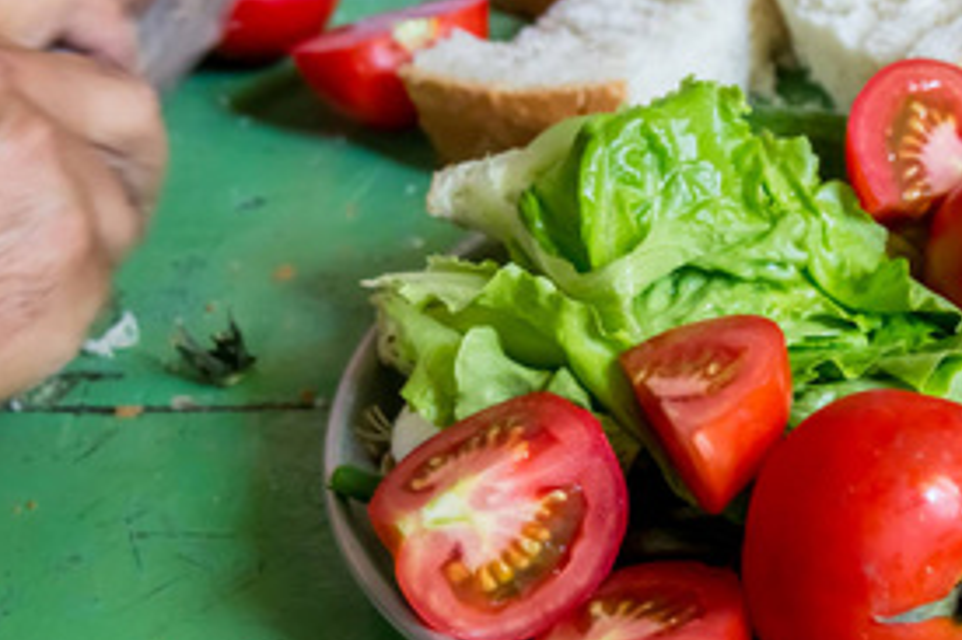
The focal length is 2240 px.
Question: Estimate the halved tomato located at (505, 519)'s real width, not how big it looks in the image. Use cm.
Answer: 5.7 centimetres

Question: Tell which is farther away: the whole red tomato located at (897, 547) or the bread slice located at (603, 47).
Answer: the bread slice

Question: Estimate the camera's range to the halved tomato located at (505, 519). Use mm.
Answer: 499 millimetres

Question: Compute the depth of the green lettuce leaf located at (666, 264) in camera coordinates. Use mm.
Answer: 552 millimetres

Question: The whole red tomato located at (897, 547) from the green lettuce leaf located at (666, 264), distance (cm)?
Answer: 10.8 centimetres

